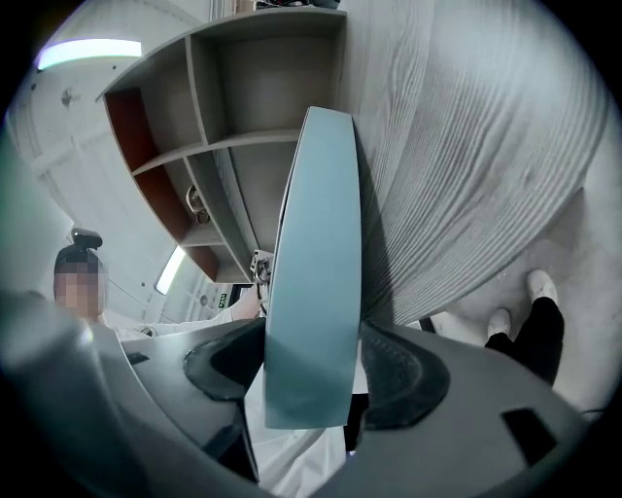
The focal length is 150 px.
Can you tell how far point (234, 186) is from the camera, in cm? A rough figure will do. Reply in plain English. Measured from the camera, point (234, 186) is 43 cm away.
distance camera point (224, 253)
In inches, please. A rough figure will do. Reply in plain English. The camera is separated from point (224, 253) by 28 in.
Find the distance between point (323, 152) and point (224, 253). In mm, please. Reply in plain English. distance from point (323, 152) to point (224, 253) is roughly 778 mm
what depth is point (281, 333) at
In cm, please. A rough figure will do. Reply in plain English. From the lens, point (281, 333) is about 7 cm away.
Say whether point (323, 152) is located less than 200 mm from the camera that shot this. Yes.
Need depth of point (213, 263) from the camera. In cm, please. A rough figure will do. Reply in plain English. Seen from the camera, point (213, 263) lies at a depth of 66 cm.
